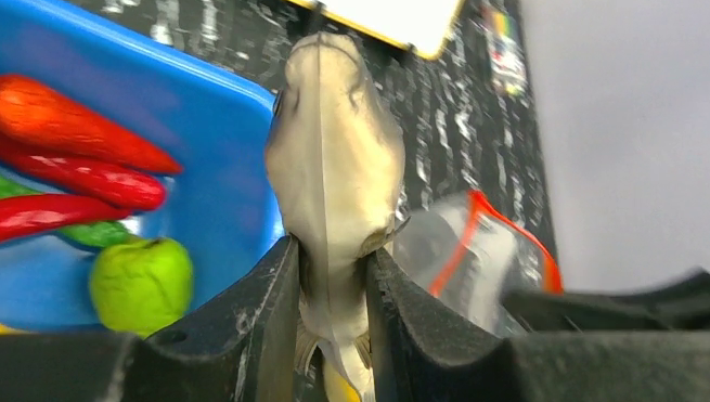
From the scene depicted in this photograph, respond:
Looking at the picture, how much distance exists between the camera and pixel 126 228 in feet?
1.100

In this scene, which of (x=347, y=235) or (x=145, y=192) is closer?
(x=347, y=235)

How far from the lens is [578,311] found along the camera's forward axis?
0.946 feet

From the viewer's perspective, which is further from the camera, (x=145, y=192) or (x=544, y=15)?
(x=544, y=15)

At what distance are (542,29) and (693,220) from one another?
0.428 m

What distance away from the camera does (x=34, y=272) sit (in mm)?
307

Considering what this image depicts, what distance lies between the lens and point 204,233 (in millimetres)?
347

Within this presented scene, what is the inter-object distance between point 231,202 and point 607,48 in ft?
2.498

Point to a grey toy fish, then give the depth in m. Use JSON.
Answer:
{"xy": [334, 165], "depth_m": 0.117}

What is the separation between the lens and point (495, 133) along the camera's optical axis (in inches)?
29.47

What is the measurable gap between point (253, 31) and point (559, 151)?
0.635 m

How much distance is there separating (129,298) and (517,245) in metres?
0.248

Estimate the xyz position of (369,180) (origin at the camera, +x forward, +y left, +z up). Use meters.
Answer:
(0.122, -0.004, 0.005)

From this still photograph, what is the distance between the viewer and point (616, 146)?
802 millimetres

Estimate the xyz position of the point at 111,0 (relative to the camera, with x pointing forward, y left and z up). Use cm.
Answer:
(37.1, 20.1, 16.5)

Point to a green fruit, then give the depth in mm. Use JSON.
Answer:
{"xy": [139, 284], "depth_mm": 292}

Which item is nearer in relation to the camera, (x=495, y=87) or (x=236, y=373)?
(x=236, y=373)

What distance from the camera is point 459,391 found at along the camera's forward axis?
0.032 meters

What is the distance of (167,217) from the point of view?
0.371 metres
